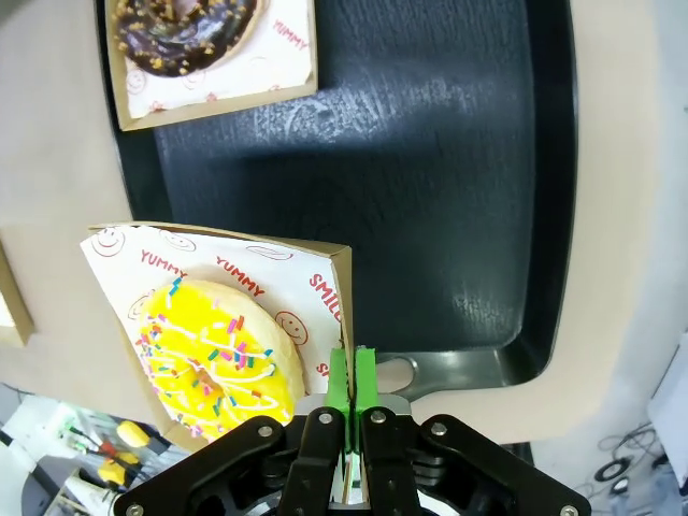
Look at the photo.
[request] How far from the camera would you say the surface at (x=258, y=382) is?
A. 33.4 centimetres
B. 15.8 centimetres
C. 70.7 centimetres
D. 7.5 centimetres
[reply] B
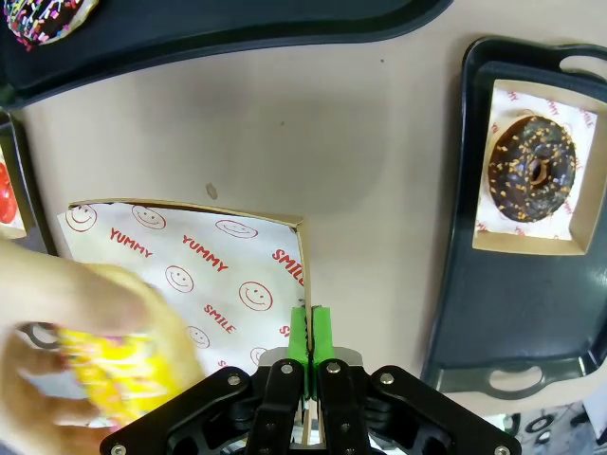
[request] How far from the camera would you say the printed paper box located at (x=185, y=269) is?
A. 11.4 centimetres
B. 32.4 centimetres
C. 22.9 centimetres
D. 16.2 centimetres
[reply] D
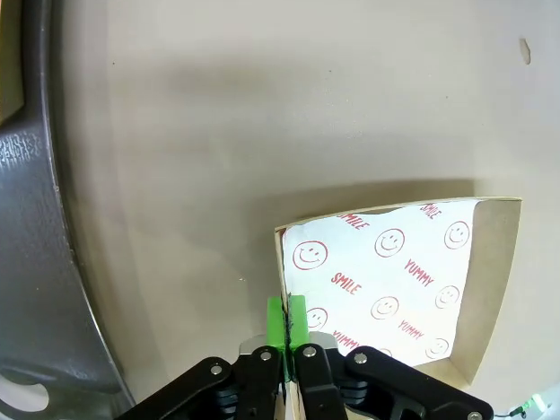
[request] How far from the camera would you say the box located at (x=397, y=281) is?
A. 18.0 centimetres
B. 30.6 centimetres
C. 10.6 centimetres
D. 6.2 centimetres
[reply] A
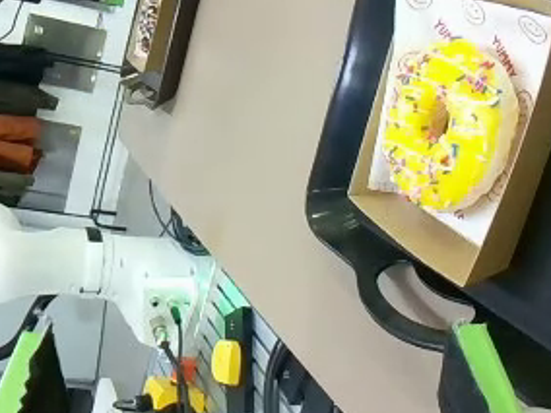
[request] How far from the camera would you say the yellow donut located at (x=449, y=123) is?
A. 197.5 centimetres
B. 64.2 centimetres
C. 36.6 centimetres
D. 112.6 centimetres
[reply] C
